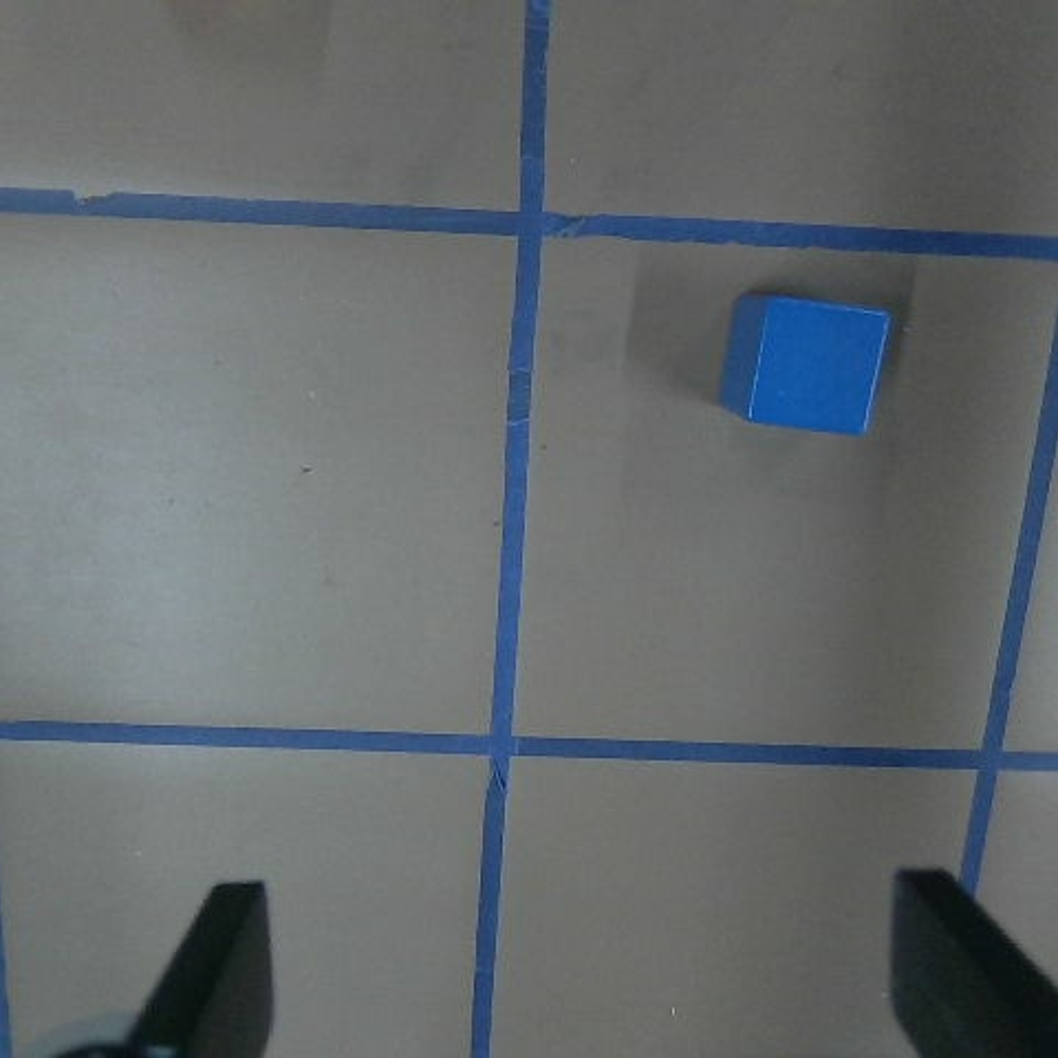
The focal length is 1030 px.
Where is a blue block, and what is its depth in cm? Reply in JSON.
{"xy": [805, 358], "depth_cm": 40.2}
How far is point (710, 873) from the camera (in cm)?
51.1
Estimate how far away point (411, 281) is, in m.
0.440
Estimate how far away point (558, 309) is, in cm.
44.4
